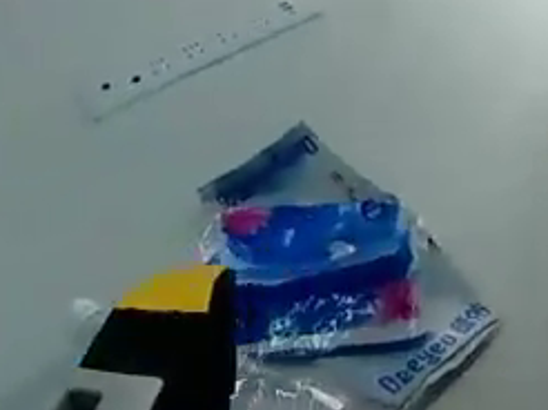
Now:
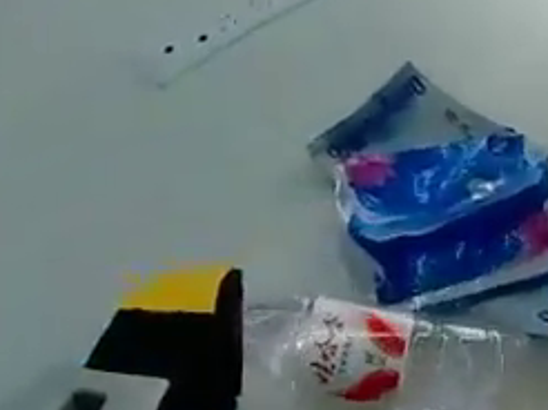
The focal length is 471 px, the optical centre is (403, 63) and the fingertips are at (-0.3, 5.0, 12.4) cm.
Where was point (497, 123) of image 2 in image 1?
[380, 189]
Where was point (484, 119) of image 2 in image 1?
[369, 183]
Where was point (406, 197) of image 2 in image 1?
[272, 248]
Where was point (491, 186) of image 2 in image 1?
[351, 249]
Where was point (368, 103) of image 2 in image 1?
[258, 157]
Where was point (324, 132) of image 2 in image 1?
[213, 180]
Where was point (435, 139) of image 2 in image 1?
[317, 198]
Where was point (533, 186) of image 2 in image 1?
[390, 255]
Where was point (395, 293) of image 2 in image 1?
[246, 334]
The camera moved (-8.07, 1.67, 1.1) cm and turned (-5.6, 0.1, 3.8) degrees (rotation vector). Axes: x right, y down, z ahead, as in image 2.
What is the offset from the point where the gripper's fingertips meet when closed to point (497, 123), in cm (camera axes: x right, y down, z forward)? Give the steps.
Match in image 1: (380, 189)
Lens distortion: small
Corrected for the turn = (380, 189) rotated by (5.6, -0.1, -3.8) degrees = (386, 142)
Parallax in x = 386 − 497 = -111 px
Pixels from centre = 386 − 403 = -17 px
Depth = (focal length × move right − pixels from centre × move ahead) ÷ parallax = (471 × (-8.07) − (-17) × 1.1) ÷ (-111) = (-3800.97 − (-18.7)) ÷ (-111) = -3782.27 ÷ (-111) = 34.1 cm
Right of the camera ≈ 6.9 cm
Down from the camera ≈ 4.5 cm
From the fingertips = (right, down, depth) − fingertips = (6.9, 4.5, 34.1) − (-0.3, 5.0, 12.4) = (7.2, -0.5, 21.7) cm
Would the fingertips close on that exact spot? no
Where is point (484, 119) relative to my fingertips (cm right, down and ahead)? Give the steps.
Match in image 1: (369, 183)
Lens distortion: small
Corrected for the turn = (369, 183) rotated by (5.6, -0.1, -3.8) degrees = (375, 137)
Parallax in x = 375 − 484 = -109 px
Pixels from centre = 375 − 403 = -28 px
Depth = (focal length × move right − pixels from centre × move ahead) ÷ parallax = (471 × (-8.07) − (-28) × 1.1) ÷ (-109) = (-3800.97 − (-30.8)) ÷ (-109) = -3770.17 ÷ (-109) = 34.6 cm
Right of the camera = (x − centre x) × depth ÷ focal length = (484 − 403) × 34.6 ÷ 471 = 6.0 cm
Down from the camera = (y − centre y) × depth ÷ focal length = (119 − 63) × 34.6 ÷ 471 = 4.1 cm
From the fingertips = (right, down, depth) − fingertips = (6.0, 4.1, 34.6) − (-0.3, 5.0, 12.4) = (6.3, -0.9, 22.2) cm
Would the fingertips close on that exact spot? no
